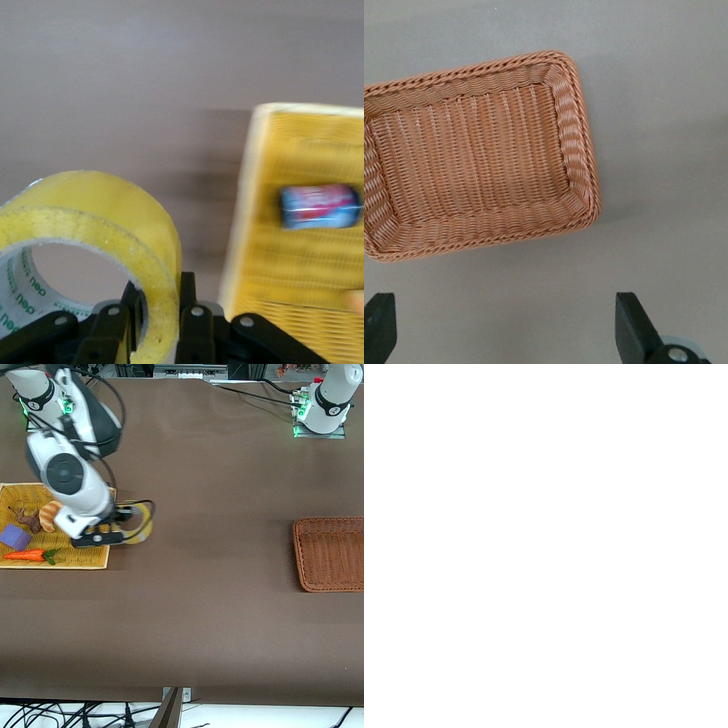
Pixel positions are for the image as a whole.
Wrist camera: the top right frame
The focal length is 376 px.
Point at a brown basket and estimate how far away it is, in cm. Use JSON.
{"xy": [461, 156], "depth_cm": 56.3}
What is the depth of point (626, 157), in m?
0.563
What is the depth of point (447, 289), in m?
0.600
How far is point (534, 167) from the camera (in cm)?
56.5
